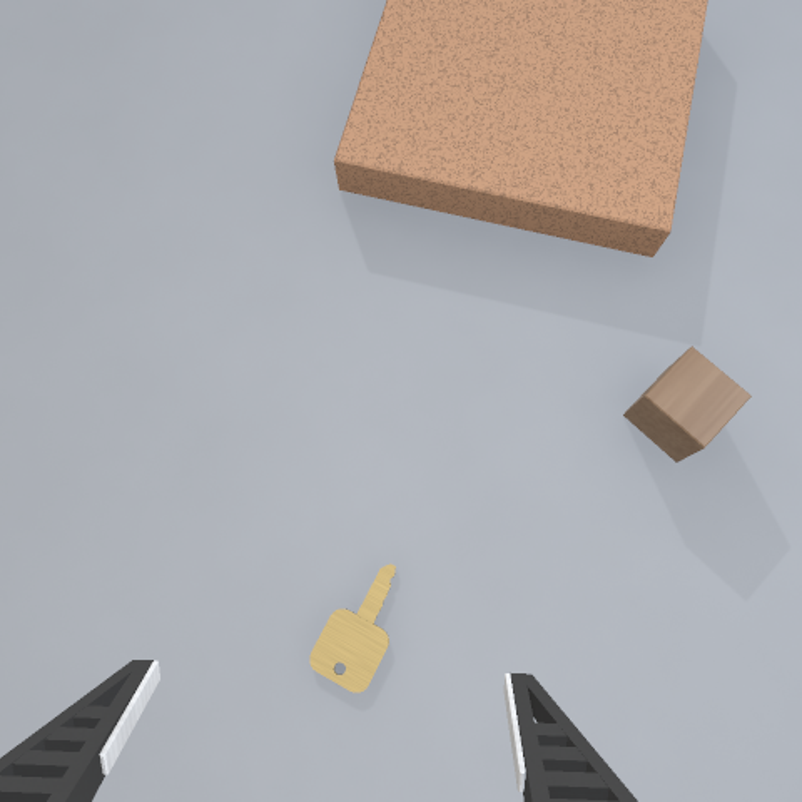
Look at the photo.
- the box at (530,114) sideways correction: 6.1 cm to the right
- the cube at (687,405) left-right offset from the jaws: 10.8 cm to the right
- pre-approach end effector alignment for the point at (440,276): 2.6 cm to the right / 7.5 cm up
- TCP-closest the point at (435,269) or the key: the key
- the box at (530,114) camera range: 26.2 cm
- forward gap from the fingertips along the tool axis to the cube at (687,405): 8.5 cm
